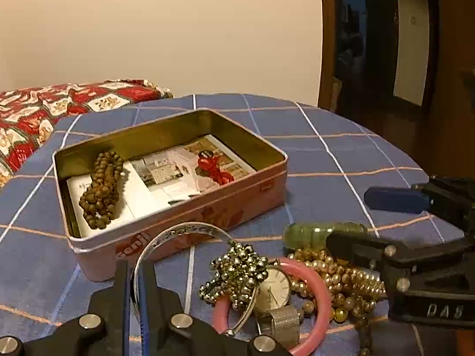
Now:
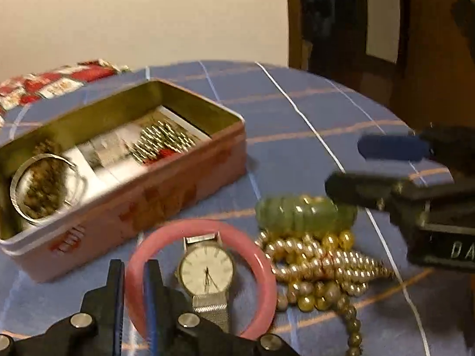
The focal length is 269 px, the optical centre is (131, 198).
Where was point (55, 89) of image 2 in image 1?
[102, 103]
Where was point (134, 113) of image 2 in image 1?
[184, 138]
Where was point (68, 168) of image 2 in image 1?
[125, 181]
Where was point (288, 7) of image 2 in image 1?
[322, 44]
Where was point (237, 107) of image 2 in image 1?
[280, 144]
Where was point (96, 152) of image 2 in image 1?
[149, 170]
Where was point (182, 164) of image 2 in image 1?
[231, 190]
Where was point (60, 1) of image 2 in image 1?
[104, 15]
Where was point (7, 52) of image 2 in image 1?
[45, 57]
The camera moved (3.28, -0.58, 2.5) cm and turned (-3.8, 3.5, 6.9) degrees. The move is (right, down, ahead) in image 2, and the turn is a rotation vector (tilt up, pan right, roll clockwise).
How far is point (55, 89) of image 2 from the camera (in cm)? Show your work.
In image 1: (102, 103)
Lens distortion: too large to triangulate
Depth by eye ≈ 48.4 cm
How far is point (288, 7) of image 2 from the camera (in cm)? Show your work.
In image 1: (322, 44)
Lens distortion: too large to triangulate
Depth by eye ≈ 81.7 cm
